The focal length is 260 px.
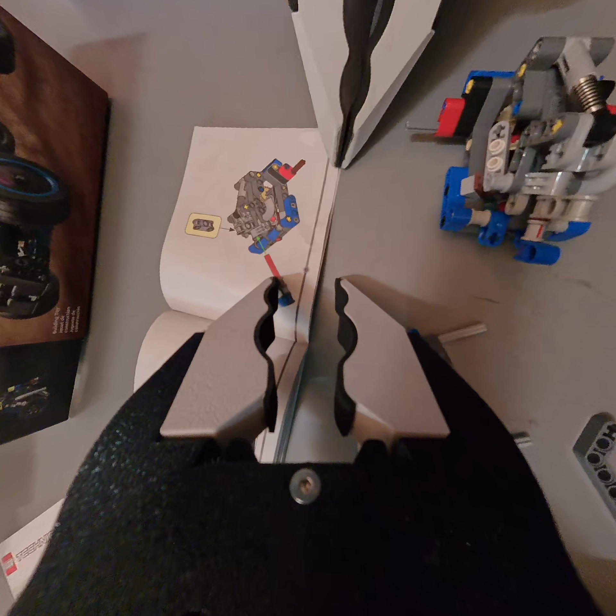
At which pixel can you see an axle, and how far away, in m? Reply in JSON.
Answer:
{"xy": [463, 331], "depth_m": 0.134}

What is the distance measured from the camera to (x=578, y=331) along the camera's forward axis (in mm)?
127

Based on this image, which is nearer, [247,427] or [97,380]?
[247,427]

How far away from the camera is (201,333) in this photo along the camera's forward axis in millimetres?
95

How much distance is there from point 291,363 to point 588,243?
0.16 meters

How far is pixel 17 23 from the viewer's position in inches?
5.78

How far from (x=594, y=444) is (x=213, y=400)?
0.17 m

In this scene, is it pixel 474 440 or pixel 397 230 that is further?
pixel 397 230

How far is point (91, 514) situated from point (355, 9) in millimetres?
248

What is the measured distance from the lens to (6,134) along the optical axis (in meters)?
0.15

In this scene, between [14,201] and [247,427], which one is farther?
[14,201]

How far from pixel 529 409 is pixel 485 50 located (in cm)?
19.1

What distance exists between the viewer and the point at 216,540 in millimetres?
43

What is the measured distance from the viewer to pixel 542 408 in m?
0.13

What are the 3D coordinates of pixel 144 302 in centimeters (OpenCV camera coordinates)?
(-12.2, -0.4, 19.3)

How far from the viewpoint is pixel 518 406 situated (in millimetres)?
133

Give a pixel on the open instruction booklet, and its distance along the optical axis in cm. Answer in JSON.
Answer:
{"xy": [233, 200], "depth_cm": 16.6}

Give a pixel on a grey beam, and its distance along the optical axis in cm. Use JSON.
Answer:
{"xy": [600, 453], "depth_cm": 11.8}

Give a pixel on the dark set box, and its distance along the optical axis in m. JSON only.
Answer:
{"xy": [43, 216], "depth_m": 0.168}

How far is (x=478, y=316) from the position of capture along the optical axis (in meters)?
0.14

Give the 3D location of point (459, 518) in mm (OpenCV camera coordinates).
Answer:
(27, 37, 46)
